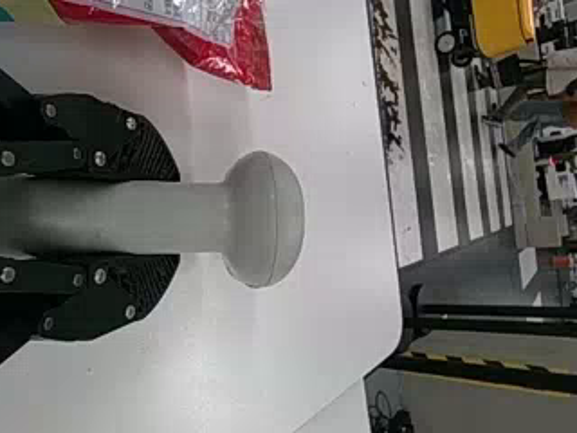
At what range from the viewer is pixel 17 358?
6.86 inches

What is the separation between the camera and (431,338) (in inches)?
87.55

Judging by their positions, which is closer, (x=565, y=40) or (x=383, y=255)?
(x=383, y=255)

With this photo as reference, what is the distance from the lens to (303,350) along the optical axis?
32.8 cm

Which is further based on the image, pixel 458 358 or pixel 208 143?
pixel 458 358

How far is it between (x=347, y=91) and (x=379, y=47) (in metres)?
2.186

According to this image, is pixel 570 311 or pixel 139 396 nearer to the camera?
pixel 139 396

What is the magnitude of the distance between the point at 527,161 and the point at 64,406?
7580mm

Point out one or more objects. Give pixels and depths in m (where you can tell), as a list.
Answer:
- scanner (264, 219)
- bag (224, 46): 0.220 m

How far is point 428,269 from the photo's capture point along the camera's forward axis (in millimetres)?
2660

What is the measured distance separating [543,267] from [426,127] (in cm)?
660.3

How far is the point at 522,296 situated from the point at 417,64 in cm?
427.9

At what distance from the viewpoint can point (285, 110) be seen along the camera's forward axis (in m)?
0.341

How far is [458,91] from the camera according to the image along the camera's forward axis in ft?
12.369

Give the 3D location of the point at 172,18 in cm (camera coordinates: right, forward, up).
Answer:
(-5.2, 17.5, 8.8)

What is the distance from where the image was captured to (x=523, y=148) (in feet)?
20.884

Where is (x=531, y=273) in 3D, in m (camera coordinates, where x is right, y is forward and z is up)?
(4.061, 6.388, -0.952)

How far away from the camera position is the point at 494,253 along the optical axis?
4375 mm
